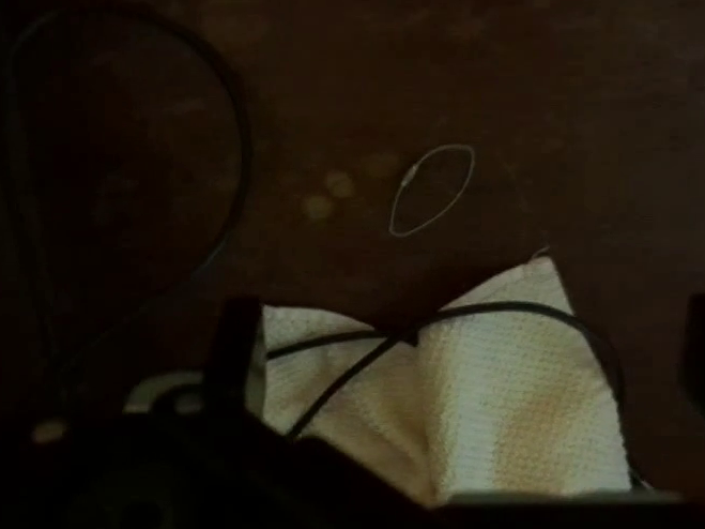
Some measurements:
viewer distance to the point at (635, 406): 43.6 centimeters
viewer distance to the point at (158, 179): 41.5 centimeters
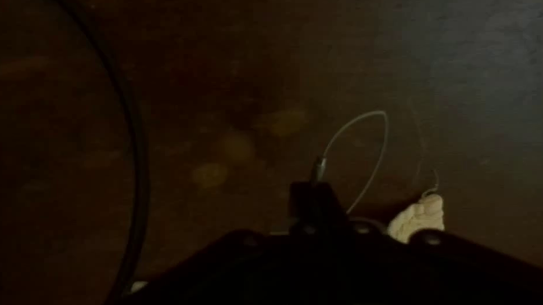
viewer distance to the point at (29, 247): 18.1 centimeters
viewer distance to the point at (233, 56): 16.8 centimeters
